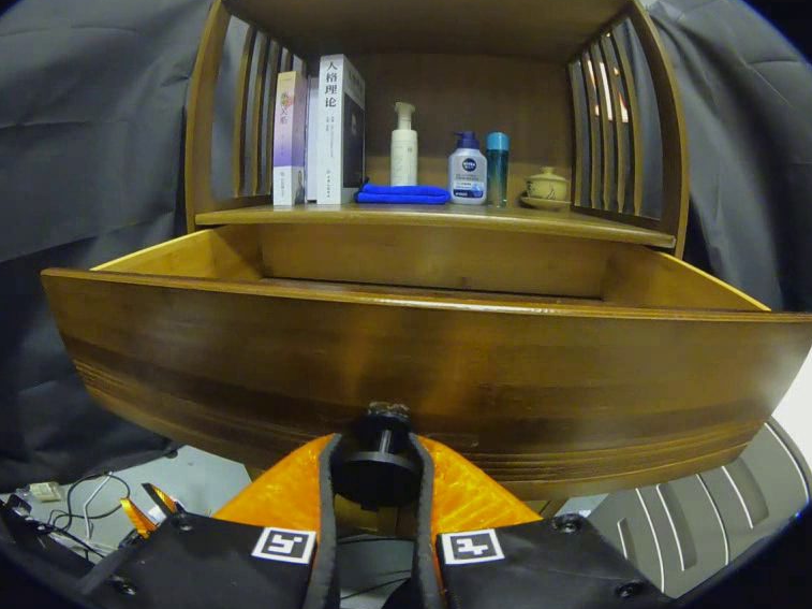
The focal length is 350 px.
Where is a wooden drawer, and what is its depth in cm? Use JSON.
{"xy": [429, 361], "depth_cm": 13.6}
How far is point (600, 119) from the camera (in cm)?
40.3
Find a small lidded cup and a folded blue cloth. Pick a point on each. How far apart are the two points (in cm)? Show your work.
Small lidded cup: pixel (547, 185), depth ~ 50.0 cm
Folded blue cloth: pixel (402, 191), depth ~ 48.7 cm
Gap in the image plane ~ 24.0 cm
Depth gap = 50.0 - 48.7 = 1.3 cm
Total distance = sqrt(gap in the image plane**2 + depth gap**2) = sqrt(24.0**2 + 1.3**2) = 24.0 cm
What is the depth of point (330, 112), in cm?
42.2
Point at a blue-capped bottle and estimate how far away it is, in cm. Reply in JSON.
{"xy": [468, 171], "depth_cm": 50.6}
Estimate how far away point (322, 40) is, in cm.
46.4
